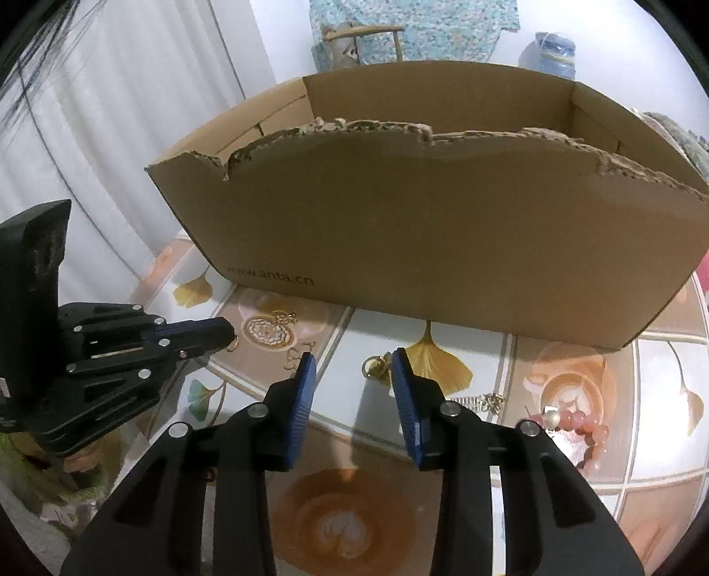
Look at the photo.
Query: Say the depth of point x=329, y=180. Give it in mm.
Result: 95 mm
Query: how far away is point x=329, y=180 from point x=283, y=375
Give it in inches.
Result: 4.4 in
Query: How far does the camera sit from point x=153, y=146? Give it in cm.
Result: 84.7 cm
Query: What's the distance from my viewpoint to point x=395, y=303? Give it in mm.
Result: 153 mm
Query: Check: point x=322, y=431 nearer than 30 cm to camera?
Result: Yes
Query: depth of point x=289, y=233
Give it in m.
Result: 0.129 m
